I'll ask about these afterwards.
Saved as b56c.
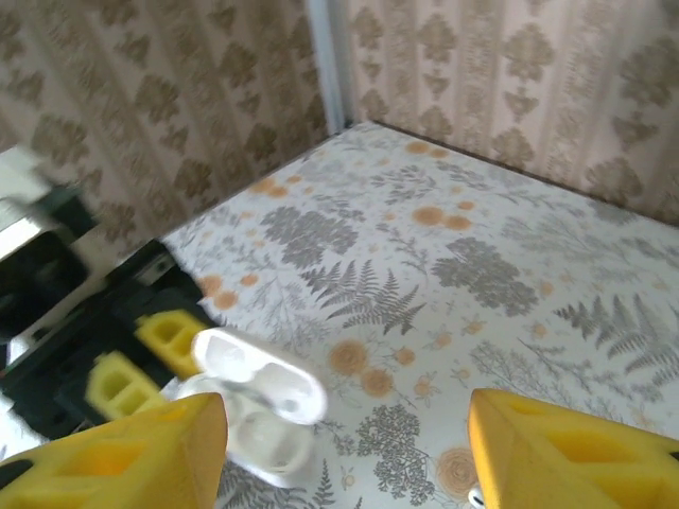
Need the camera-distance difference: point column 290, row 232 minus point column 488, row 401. 49.9 cm.
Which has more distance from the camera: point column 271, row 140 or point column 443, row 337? Point column 271, row 140.
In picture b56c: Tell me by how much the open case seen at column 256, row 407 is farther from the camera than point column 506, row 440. 8.1 cm.
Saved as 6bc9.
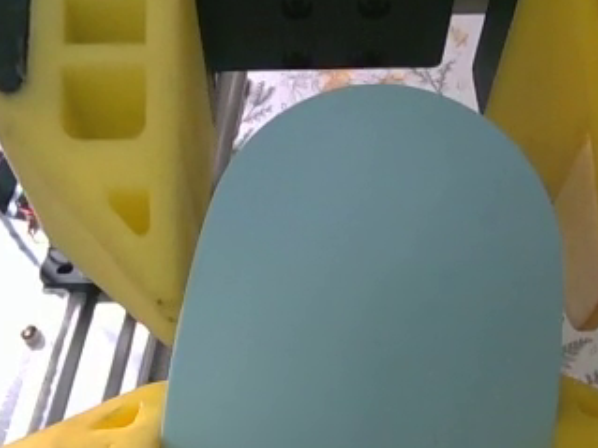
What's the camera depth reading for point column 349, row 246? 7.8 cm.
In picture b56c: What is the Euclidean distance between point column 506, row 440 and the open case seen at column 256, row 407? 10.5 cm.
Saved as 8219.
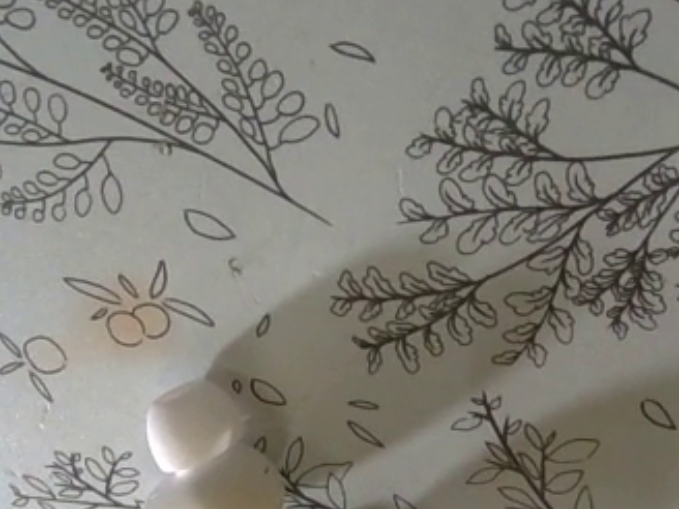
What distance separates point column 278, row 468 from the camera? 11.0 cm.
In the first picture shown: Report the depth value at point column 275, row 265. 53.9 cm.
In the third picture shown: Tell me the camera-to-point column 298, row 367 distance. 10.5 cm.
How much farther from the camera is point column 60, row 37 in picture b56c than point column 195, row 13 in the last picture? 40.7 cm.
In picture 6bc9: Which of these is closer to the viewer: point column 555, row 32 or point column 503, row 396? Point column 503, row 396.
